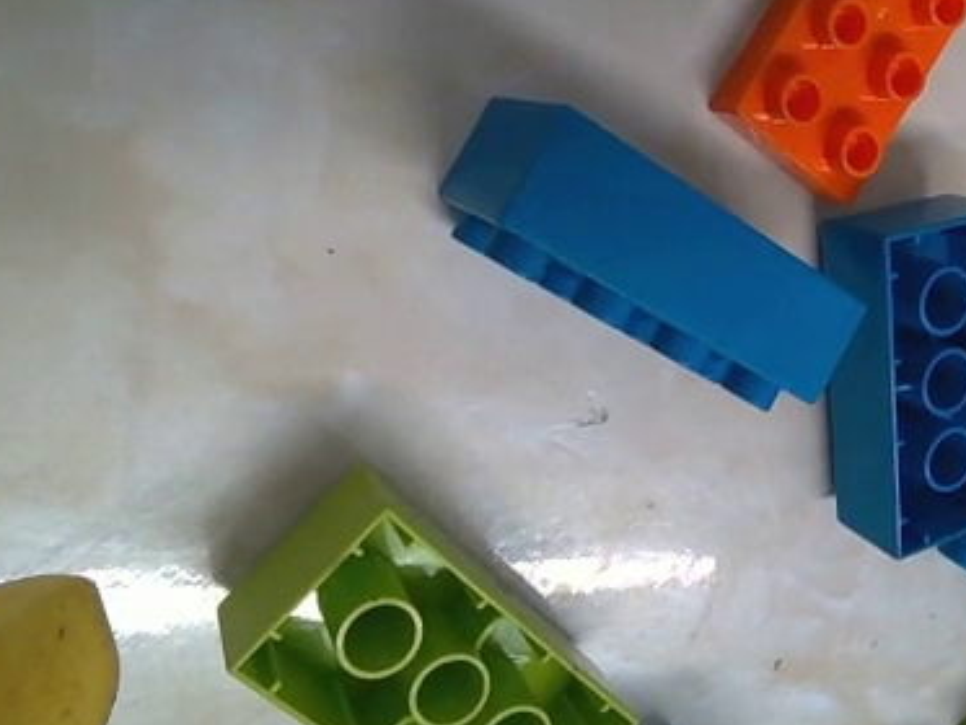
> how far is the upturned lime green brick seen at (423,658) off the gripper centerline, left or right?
Left 3.0 cm.
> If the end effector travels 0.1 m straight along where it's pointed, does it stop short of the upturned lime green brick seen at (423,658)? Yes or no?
No.
